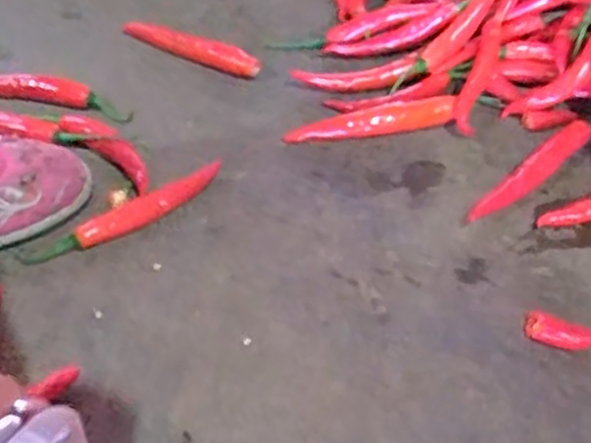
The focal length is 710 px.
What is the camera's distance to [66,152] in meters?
0.53

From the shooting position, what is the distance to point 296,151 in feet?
1.80

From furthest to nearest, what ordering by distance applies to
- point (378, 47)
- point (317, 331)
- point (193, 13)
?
point (193, 13)
point (378, 47)
point (317, 331)

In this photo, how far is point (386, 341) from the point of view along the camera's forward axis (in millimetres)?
436

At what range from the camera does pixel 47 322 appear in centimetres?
46.0

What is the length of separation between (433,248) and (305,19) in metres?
0.30

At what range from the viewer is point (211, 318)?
446 millimetres

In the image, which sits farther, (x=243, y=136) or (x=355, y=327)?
(x=243, y=136)

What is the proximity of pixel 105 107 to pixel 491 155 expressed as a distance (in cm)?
31.9

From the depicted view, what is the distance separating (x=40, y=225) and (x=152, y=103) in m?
0.15

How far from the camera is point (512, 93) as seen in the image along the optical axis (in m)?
0.58

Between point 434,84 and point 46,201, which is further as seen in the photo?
point 434,84

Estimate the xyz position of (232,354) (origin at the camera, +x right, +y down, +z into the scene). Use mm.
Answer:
(-37, 78, 431)

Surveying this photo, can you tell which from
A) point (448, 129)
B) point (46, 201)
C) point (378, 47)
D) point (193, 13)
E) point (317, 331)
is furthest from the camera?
point (193, 13)

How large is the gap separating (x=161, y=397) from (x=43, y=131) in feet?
0.80

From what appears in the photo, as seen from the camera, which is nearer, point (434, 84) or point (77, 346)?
point (77, 346)

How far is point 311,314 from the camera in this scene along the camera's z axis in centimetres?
45.0

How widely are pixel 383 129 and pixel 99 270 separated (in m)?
0.24

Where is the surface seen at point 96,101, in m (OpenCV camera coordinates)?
(-0.166, -0.101, 0.597)

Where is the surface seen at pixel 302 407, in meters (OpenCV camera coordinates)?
(0.004, 0.103, 0.409)

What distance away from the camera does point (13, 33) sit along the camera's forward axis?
67.8cm

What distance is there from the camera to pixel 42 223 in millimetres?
498

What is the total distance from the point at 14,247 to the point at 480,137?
35.0cm
